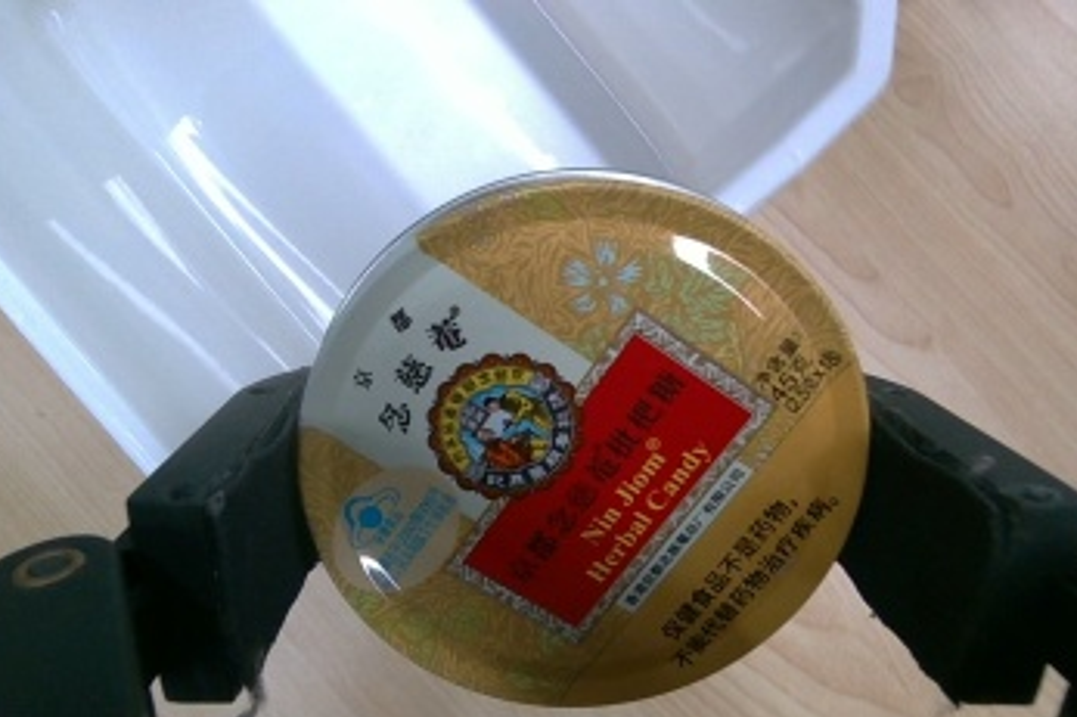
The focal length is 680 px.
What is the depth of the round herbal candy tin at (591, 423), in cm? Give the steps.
Real size: about 6.0 cm
Edges: (461, 684), (704, 198)
Size in pixels = sqrt((704 - 461)^2 + (684 - 198)^2) = 543 px
Depth = focal length * real size / size in pixels = 680 * 6.0 / 543 = 7.5 cm
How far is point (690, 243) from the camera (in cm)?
6.4
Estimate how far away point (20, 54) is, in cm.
25.8
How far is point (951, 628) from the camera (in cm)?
6.6
